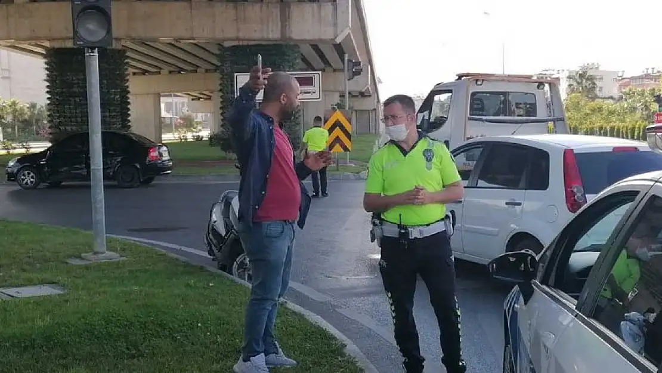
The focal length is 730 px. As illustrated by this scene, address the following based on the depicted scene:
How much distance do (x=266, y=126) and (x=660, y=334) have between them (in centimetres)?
274

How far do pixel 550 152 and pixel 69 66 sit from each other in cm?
2275

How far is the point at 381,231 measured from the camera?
460cm

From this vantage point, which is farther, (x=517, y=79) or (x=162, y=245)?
(x=517, y=79)

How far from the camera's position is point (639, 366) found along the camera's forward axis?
202 cm

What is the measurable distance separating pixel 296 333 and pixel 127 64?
25.1 metres

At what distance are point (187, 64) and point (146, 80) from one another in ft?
29.4

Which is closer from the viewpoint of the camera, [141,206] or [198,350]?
[198,350]

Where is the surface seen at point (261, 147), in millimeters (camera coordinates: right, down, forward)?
(-413, -230, 4332)

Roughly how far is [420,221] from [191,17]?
23.0 m

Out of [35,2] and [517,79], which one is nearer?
[517,79]

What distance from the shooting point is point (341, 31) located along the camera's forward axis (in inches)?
1033

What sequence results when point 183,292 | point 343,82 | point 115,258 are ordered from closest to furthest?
point 183,292
point 115,258
point 343,82

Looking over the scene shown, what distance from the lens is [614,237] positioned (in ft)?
8.50

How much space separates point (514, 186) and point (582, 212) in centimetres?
431

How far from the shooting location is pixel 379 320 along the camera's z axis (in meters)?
6.57

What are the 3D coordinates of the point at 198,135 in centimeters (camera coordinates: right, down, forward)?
(-1150, -445, 6316)

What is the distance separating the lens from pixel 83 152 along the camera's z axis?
1888cm

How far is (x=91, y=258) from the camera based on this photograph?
27.2 feet

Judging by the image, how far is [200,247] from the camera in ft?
33.7

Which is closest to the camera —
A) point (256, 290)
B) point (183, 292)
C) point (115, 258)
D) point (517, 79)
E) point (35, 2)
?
point (256, 290)

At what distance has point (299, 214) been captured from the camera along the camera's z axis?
4707 millimetres

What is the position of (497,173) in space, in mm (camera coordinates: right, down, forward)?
(1740, -137, 7633)
